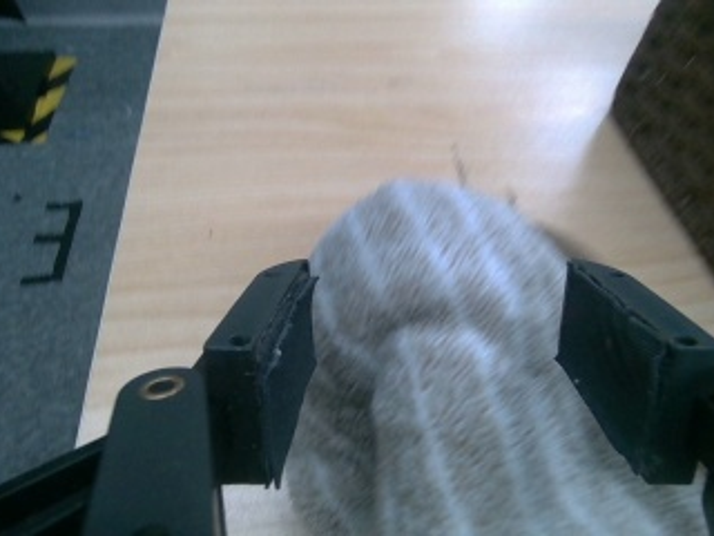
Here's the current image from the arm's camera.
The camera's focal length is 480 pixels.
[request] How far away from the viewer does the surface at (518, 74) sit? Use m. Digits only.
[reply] 0.271
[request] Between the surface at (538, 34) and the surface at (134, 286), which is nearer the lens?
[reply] surface at (134, 286)
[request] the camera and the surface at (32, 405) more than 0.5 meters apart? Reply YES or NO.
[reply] YES.
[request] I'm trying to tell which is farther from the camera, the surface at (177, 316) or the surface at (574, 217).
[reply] surface at (574, 217)
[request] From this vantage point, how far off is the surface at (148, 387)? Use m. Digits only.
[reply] 0.066
